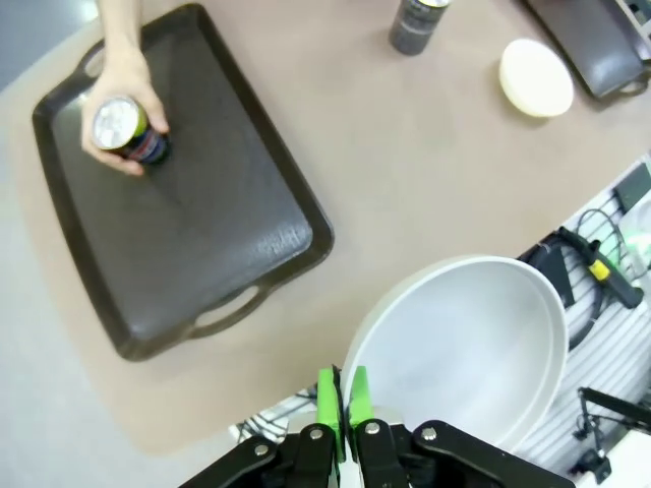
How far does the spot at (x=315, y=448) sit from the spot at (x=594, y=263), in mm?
679 mm
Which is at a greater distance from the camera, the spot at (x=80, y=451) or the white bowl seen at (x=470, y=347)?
the spot at (x=80, y=451)
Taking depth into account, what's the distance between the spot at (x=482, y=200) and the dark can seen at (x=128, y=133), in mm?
428 mm
